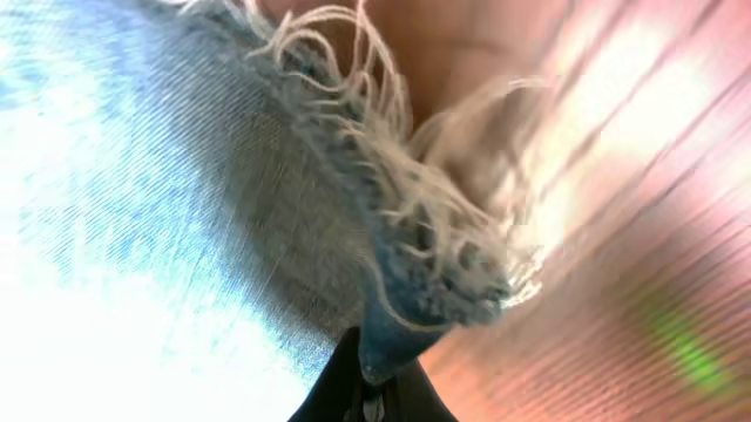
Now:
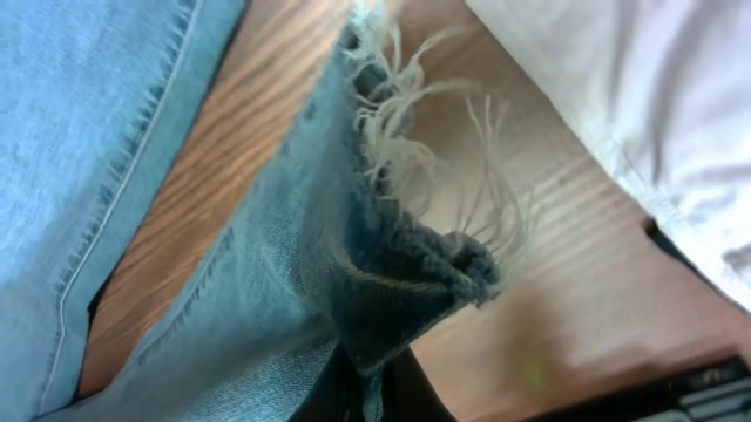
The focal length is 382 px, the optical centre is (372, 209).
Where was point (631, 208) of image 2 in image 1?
out of view
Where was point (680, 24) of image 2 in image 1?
out of view
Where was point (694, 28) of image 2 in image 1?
out of view
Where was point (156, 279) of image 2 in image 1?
out of view
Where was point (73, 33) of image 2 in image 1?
out of view
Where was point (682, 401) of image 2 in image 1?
out of view
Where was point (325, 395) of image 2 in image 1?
on the gripper
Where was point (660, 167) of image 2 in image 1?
out of view
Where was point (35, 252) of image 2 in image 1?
out of view
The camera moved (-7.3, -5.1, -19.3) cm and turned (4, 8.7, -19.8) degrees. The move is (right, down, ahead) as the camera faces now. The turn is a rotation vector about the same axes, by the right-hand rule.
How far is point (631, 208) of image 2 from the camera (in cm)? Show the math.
Match in image 1: out of view, so can't triangulate
Estimated depth ≈ 22.7 cm
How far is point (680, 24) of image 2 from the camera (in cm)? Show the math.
Match in image 1: out of view, so can't triangulate
Estimated depth ≈ 17.4 cm
